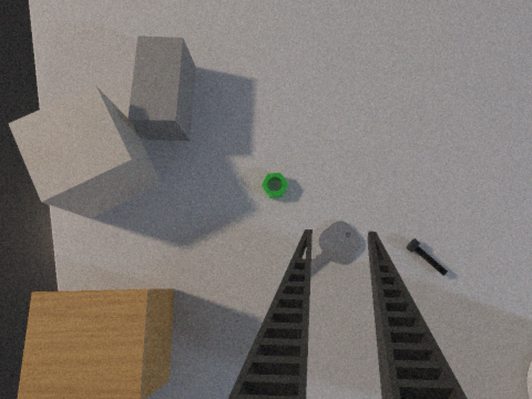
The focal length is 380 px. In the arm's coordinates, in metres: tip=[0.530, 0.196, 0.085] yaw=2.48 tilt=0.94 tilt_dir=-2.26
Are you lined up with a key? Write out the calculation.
Key: at (337, 244)
Spot straight below the gripper: (319, 257)
Offset right in the picture ≈ 0.012 m
Offset up in the picture ≈ 0.009 m
Picture right, in the arm's axes = (cos(yaw), sin(yaw)) = (cos(2.48), sin(2.48)) = (-0.789, 0.614)
Picture up, in the arm's axes = (-sin(yaw), cos(yaw)) = (-0.614, -0.789)
Move = offset right · picture right + offset up · picture up = 0.012 · (-0.789, 0.614) + 0.009 · (-0.614, -0.789) = (-0.015, 0.000) m
Goal = tip + move = (0.530, 0.196) + (-0.015, 0.000) = (0.515, 0.196) m
Length of the move = √((-0.015)² + 0.000²) = 0.015 m
Lined up (within 0.02 m)? 0.015 < 0.02, so yes
